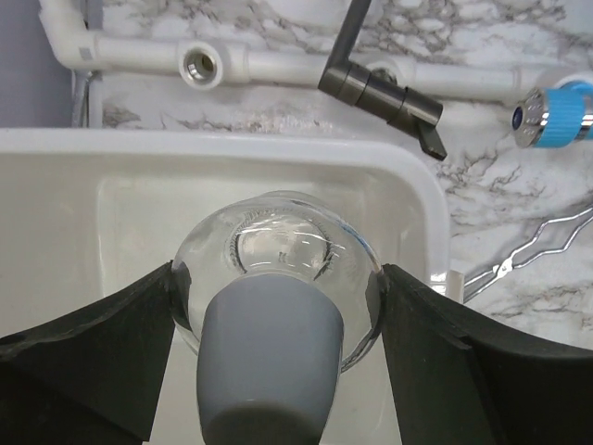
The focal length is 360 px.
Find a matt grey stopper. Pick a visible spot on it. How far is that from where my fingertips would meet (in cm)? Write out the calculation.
Where the fingertips would meet: at (283, 272), depth: about 14.9 cm
Matt grey stopper: at (271, 347), depth: about 9.8 cm
Ahead = object depth - fingertip depth = 9.8 - 14.9 = -5.1 cm
Right of the fingertips: about -0.1 cm
Down from the fingertips: about 1.4 cm
Straight-line distance = sqrt(ahead^2 + right^2 + down^2) = sqrt((-5.1)^2 + (-0.1)^2 + 1.4^2) = 5.3 cm
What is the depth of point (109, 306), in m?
0.096
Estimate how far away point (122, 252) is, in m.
0.389
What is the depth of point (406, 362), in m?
0.113
